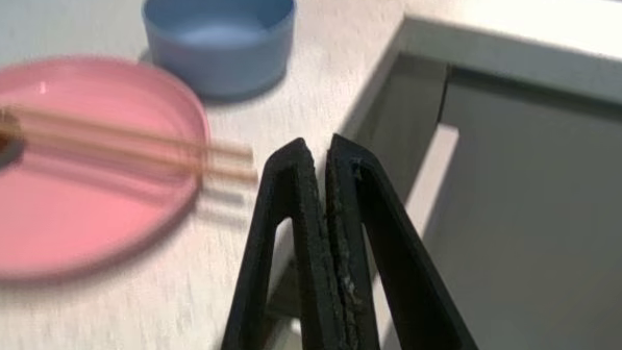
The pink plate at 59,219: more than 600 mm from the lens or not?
no

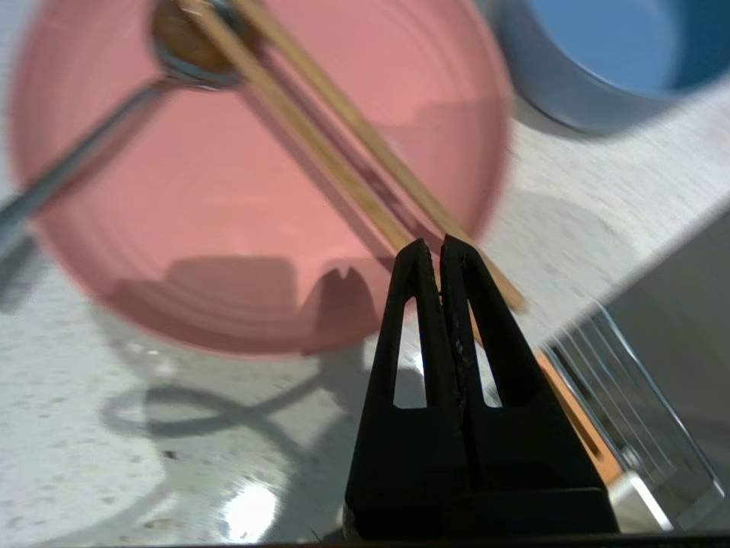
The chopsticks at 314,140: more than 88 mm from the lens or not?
yes

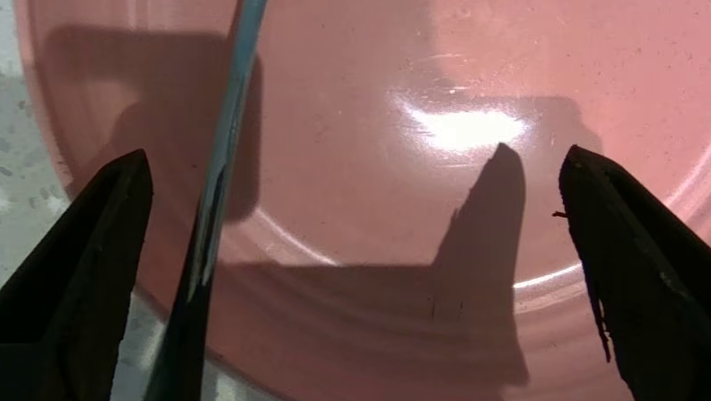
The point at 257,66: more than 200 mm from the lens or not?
no

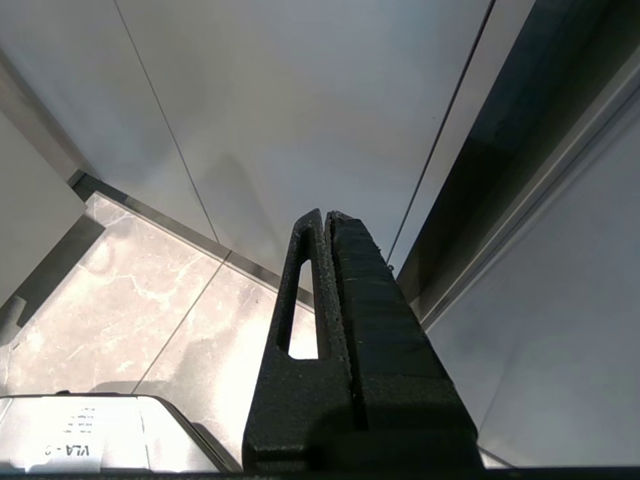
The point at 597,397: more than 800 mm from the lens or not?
no

